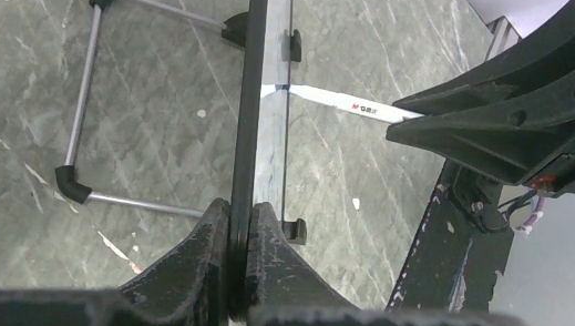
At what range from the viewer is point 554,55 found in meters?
0.23

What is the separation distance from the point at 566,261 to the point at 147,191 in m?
0.56

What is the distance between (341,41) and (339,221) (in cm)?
18.7

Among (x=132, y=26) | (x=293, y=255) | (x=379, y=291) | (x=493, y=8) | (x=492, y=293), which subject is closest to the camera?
(x=293, y=255)

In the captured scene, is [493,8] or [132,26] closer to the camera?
[132,26]

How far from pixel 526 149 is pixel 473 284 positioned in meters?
0.26

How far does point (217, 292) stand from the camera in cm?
8.1

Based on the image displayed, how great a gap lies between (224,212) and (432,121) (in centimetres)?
17.8

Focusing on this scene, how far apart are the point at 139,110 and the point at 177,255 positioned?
243 millimetres

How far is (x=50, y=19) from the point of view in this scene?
0.987ft

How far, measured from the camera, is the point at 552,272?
0.59 m

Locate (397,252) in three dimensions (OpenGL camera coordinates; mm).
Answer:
(98, -80, -437)

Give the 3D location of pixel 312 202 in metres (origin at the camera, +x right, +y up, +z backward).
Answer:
(0.020, -0.032, -0.394)

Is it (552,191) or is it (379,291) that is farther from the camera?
(379,291)

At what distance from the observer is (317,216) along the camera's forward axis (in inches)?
15.40

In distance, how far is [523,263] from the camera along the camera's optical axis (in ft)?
1.83

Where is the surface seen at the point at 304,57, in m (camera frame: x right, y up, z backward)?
(0.015, 0.097, -0.440)

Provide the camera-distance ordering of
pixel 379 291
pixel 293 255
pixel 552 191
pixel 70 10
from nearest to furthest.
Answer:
pixel 293 255 < pixel 552 191 < pixel 70 10 < pixel 379 291

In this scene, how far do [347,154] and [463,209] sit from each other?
16.0 centimetres

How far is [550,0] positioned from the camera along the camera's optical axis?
696mm

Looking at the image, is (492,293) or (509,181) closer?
(509,181)

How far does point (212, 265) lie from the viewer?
94 mm

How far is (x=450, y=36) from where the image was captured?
626 millimetres
